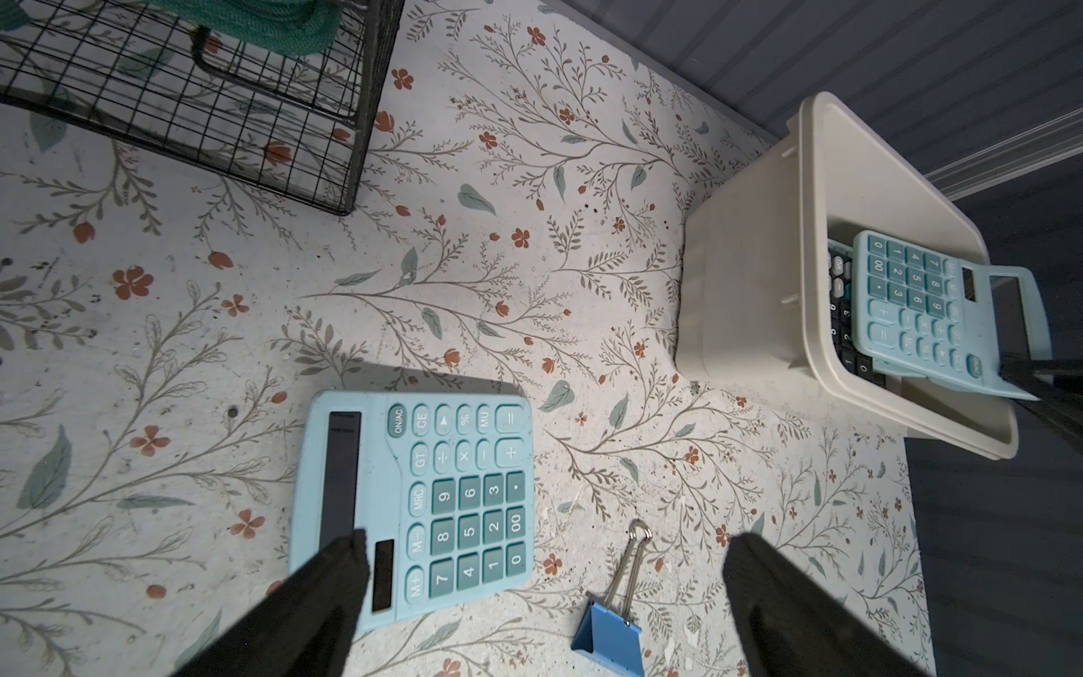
Question: How many cm is the blue binder clip from the camera along each axis? The axes are x right, y up, z backward; give signed x, y, z.
Answer: [4.7, -19.8, -27.0]

Question: x, y, z in cm of the light blue calculator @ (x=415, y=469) relative to the camera (x right, y up, z backward)?
Answer: [-7.5, -7.3, -22.6]

